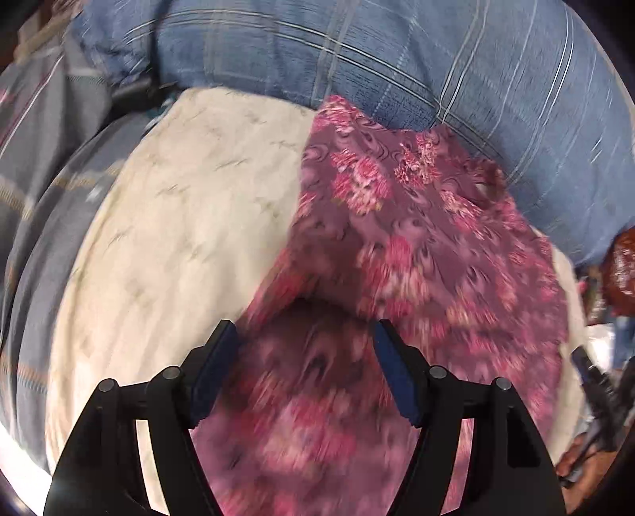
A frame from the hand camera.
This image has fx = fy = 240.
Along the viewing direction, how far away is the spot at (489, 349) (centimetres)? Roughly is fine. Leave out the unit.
13
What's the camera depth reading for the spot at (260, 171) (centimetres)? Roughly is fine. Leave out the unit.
21
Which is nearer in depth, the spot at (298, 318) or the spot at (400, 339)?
spot at (400, 339)
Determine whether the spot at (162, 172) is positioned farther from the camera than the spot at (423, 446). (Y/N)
Y
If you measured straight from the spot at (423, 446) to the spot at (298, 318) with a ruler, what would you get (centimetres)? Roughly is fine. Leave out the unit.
11
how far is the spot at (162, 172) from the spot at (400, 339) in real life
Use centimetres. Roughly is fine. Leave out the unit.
23
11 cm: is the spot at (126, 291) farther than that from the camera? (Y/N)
Y
